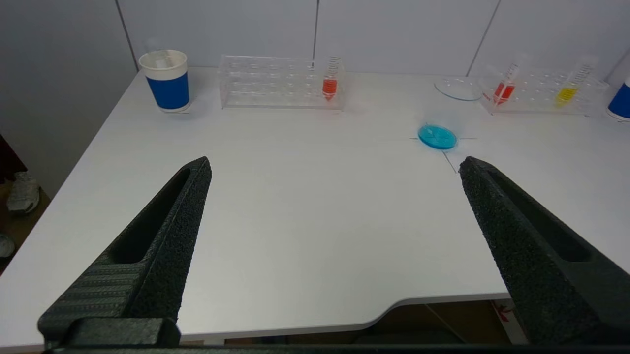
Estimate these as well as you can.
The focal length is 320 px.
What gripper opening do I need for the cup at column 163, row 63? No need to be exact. 66 mm wide.
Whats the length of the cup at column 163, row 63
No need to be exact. Roughly 113 mm at its longest.
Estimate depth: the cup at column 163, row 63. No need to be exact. It's about 574 mm away.
